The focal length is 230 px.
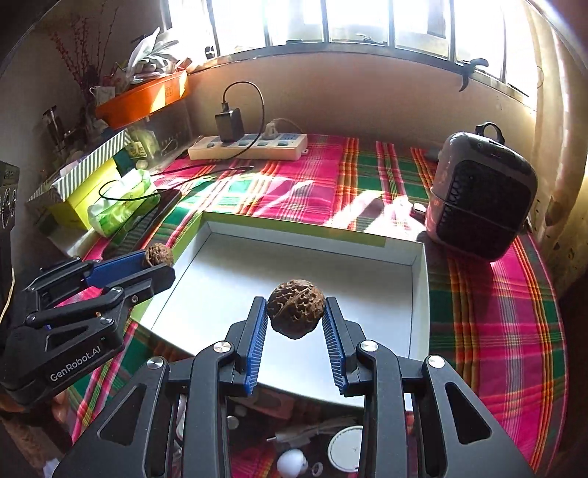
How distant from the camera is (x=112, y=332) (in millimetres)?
73

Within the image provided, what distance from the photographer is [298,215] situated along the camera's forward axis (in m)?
0.277

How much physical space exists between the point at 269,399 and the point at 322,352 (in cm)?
5.9

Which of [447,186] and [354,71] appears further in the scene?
[354,71]

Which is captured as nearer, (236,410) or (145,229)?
(236,410)

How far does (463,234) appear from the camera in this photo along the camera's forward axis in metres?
0.188

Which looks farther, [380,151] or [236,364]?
[380,151]

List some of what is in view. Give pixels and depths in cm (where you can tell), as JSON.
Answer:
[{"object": "plaid tablecloth", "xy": [495, 331]}, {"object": "small heater", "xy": [481, 191], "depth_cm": 15.1}, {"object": "white box", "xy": [419, 290], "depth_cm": 17.3}, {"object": "power strip", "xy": [279, 150], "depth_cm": 37.3}]

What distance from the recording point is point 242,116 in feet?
1.660

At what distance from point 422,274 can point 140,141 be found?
62.3 centimetres

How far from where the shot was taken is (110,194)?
29.2 cm

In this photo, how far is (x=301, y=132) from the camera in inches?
18.40

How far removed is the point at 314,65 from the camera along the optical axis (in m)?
0.375

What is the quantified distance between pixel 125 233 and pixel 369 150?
0.461 meters

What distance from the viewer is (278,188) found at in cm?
32.2

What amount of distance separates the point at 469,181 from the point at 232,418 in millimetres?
274

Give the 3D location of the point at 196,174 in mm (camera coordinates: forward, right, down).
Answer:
(396, -187, -141)

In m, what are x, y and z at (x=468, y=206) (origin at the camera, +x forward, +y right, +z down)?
(0.169, 0.171, -0.039)
